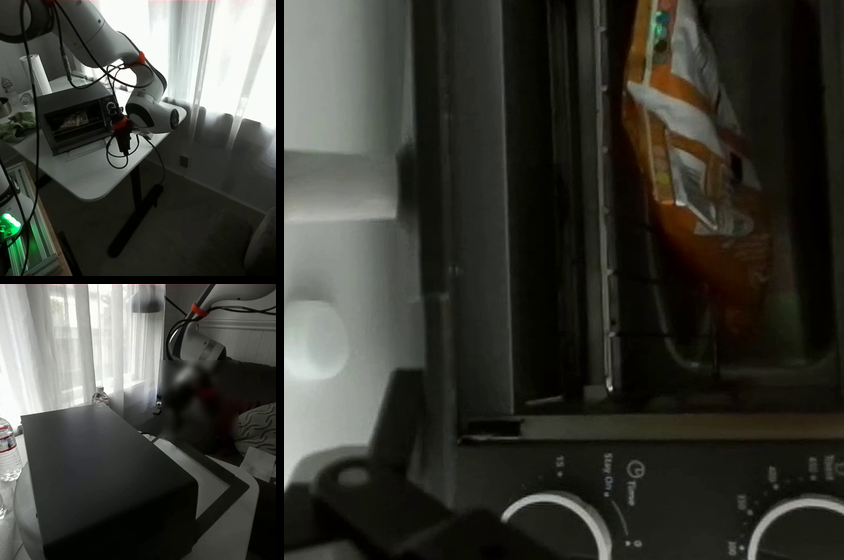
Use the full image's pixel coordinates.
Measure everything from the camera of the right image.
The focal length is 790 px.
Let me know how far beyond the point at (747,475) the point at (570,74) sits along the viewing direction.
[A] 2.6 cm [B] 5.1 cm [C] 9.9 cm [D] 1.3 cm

[C]

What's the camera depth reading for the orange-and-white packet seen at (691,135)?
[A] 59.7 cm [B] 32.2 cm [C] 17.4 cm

[B]

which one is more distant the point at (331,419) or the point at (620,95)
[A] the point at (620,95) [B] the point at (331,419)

[A]

